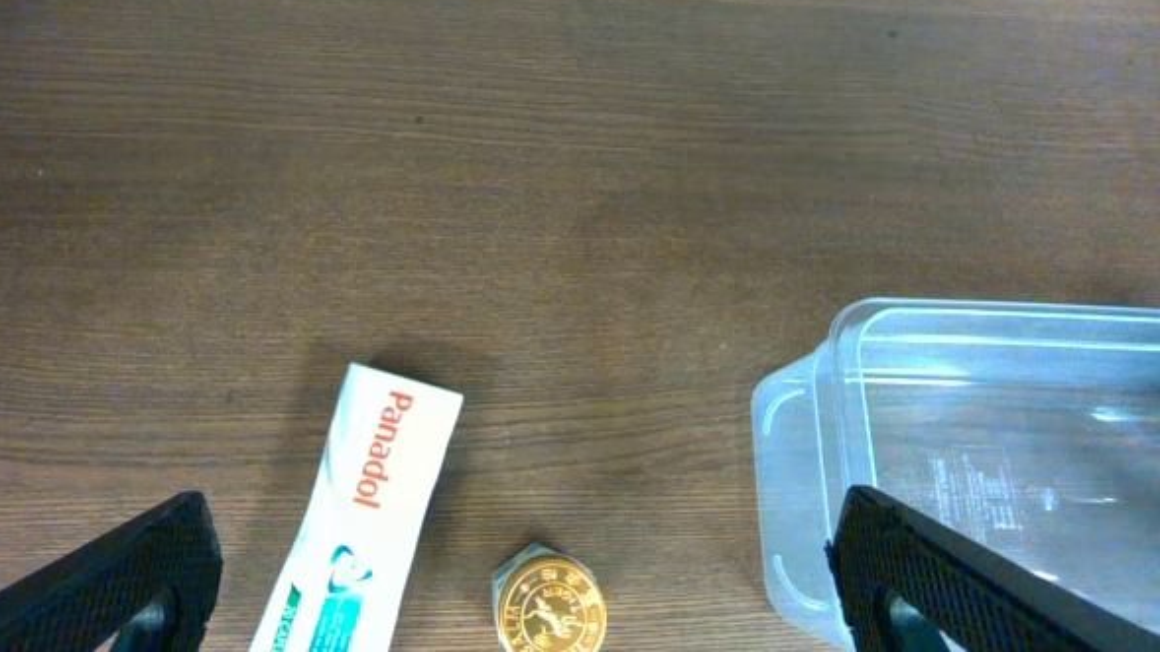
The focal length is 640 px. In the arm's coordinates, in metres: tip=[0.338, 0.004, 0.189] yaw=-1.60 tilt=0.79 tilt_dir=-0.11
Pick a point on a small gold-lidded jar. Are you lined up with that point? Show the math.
Small gold-lidded jar: pixel (550, 601)
Spot straight below the gripper: (487, 519)
Error right in the image ≈ 0.022 m
Error up in the image ≈ -0.028 m
Image right, in the arm's axes = (cos(yaw), sin(yaw)) = (cos(-1.60), sin(-1.60)) = (-0.029, -1.000)
Image up, in the arm's axes = (-sin(yaw), cos(yaw)) = (1.000, -0.029)
Move = error right · image right + error up · image up = 0.022 · (-0.029, -1.000) + (-0.028) · (1.000, -0.029) = (-0.029, -0.021) m
Goal = tip + move = (0.338, 0.004) + (-0.029, -0.021) = (0.309, -0.017) m
Distance to move = √((-0.029)² + (-0.021)²) = 0.036 m
Lined up (within 0.02 m)? 0.036 ≥ 0.02, so no
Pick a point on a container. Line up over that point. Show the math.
Container: pixel (973, 406)
Spot straight below the gripper: (487, 519)
Error right in the image ≈ 0.244 m
Error up in the image ≈ 0.056 m
Image right, in the arm's axes = (cos(yaw), sin(yaw)) = (cos(-1.60), sin(-1.60)) = (-0.029, -1.000)
Image up, in the arm's axes = (-sin(yaw), cos(yaw)) = (1.000, -0.029)
Move = error right · image right + error up · image up = 0.244 · (-0.029, -1.000) + 0.056 · (1.000, -0.029) = (0.049, -0.246) m
Goal = tip + move = (0.338, 0.004) + (0.049, -0.246) = (0.387, -0.242) m
Distance to move = √(0.049² + (-0.246)²) = 0.251 m
Lined up already (within 0.02 m)? 0.251 ≥ 0.02, so no
